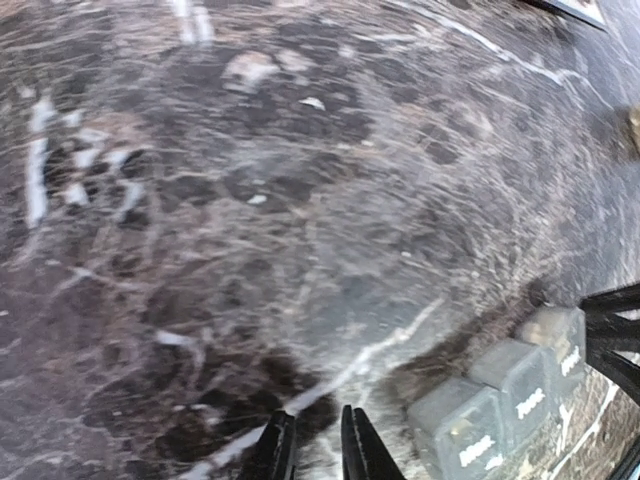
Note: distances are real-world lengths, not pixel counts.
Euclidean distance the spot at [521, 421] to the spot at [227, 390]	103 mm
the spot at [121, 15] z distance from camera	83 mm
the spot at [211, 441] / the spot at [312, 283] distance	58 mm
the spot at [526, 149] depth from viewpoint	131 mm
depth of the spot at [521, 421]	97 mm
